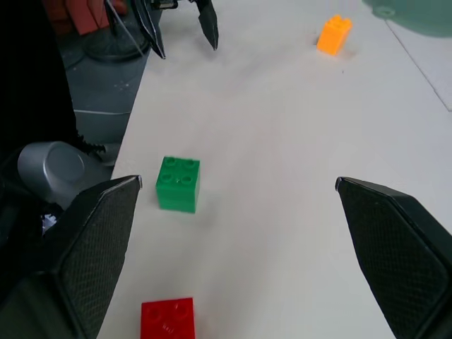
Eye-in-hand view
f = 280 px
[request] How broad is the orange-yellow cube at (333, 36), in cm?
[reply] It's about 4 centimeters across.
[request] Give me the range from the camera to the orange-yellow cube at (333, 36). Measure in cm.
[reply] It's 42 centimeters away.
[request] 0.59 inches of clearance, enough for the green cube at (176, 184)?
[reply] Nope.
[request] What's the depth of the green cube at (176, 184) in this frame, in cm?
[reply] Approximately 21 centimeters.
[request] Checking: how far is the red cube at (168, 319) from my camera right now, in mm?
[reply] I'd estimate 158 millimeters.
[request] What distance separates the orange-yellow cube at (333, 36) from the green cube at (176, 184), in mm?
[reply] It's about 362 millimeters.
